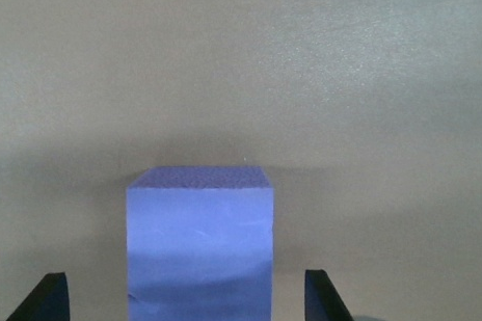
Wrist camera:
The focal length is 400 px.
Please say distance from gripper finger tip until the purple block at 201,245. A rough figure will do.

0.02 metres

